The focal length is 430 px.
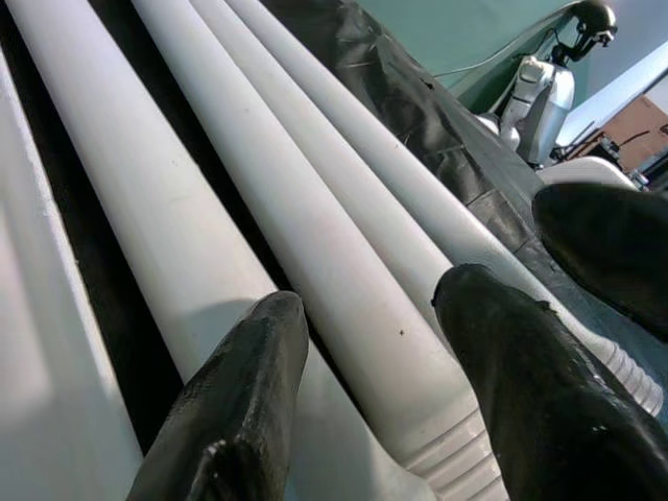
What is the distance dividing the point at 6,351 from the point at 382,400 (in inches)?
3.81

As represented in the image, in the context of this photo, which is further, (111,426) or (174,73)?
(174,73)

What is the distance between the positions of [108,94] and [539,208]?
0.158 metres

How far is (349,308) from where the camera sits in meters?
0.128

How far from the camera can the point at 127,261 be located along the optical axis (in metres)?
0.132

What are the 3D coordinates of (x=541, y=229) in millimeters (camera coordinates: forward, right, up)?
(137, 65, 8)

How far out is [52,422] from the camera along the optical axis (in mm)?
101

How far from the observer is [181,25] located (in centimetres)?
20.4

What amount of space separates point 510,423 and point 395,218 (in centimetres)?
9.7

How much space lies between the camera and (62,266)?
12.0 cm

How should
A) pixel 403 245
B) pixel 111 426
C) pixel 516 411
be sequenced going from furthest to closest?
pixel 403 245 > pixel 111 426 > pixel 516 411

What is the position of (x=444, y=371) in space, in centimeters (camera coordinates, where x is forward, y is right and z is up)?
(11.2, 2.7, -3.1)

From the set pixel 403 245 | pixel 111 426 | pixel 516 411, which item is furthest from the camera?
pixel 403 245

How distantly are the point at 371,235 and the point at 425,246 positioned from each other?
0.76 inches

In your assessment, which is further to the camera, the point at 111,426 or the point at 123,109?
the point at 123,109

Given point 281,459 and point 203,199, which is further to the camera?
point 203,199

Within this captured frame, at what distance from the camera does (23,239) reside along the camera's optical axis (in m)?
0.122

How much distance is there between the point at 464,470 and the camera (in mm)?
110

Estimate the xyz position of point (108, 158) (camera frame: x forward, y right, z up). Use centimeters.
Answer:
(14.2, -7.7, 3.2)

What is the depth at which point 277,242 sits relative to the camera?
144 millimetres

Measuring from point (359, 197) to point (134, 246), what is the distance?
0.080 meters

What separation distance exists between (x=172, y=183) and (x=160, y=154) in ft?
0.046

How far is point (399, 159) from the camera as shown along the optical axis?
0.626 feet
